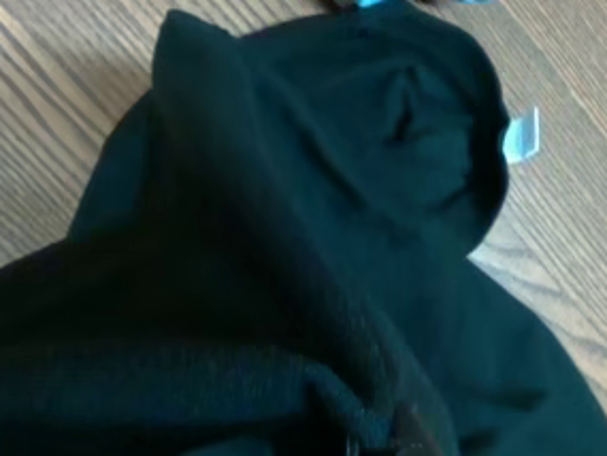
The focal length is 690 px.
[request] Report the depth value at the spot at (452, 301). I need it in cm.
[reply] About 35.8 cm
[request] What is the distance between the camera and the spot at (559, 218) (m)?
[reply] About 0.393 m
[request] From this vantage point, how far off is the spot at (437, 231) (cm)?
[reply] About 35.6 cm
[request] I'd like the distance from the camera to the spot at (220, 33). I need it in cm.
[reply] About 31.7 cm
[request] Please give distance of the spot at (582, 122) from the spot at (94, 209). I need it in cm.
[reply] About 27.9 cm
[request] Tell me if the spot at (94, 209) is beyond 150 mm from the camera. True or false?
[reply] True
